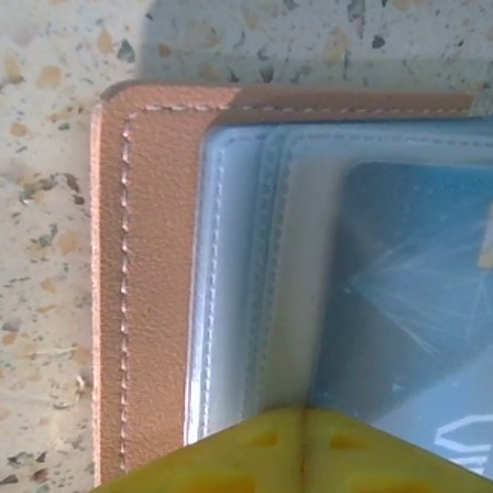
You're trying to reach the blue credit card at <461, 302>. Move left or right? Answer: right
The blue credit card at <461, 302> relative to the end effector axis, up/down, as seen from the wrist camera? No need to be exact. Answer: up 2 centimetres
